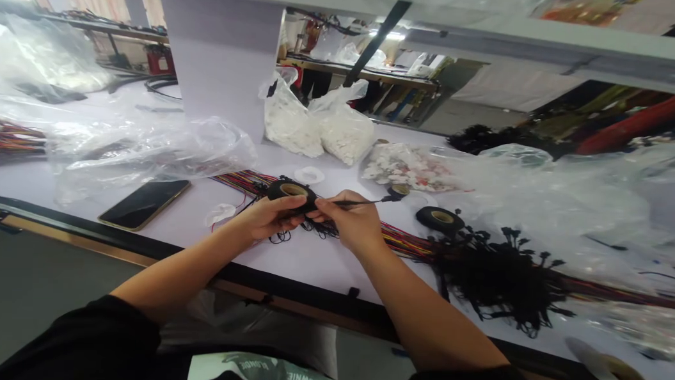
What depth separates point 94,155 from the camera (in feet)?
0.89

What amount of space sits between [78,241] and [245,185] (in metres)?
0.32

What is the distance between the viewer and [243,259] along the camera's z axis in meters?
0.28

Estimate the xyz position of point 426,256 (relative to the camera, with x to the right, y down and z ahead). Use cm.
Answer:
(14.7, 15.7, 42.6)

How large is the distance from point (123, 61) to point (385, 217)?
12.579 feet

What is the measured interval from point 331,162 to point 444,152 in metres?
0.25

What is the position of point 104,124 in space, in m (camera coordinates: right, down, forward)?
(-0.502, -0.201, 0.319)

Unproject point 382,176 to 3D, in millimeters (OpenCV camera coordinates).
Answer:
(101, -43, 571)

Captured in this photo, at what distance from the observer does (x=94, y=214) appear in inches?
8.50

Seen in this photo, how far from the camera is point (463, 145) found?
2.951 feet

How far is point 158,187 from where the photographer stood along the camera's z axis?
0.31m

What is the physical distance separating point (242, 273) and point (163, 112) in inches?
23.87

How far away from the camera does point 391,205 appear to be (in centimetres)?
54.9

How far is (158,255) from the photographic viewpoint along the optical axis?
0.24 metres

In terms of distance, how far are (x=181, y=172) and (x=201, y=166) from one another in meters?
0.04

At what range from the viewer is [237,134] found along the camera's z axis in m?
0.44

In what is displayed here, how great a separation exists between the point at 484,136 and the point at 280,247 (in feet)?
2.97

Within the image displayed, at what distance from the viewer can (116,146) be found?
1.011 ft
